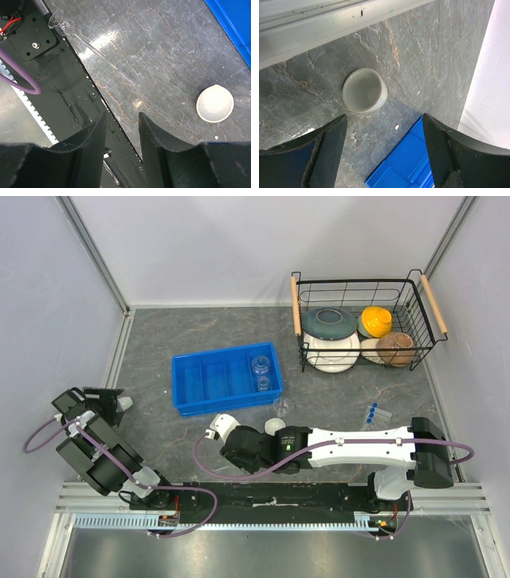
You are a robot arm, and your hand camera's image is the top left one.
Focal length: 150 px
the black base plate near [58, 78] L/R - Left.
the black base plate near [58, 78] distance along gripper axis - 118 millimeters.
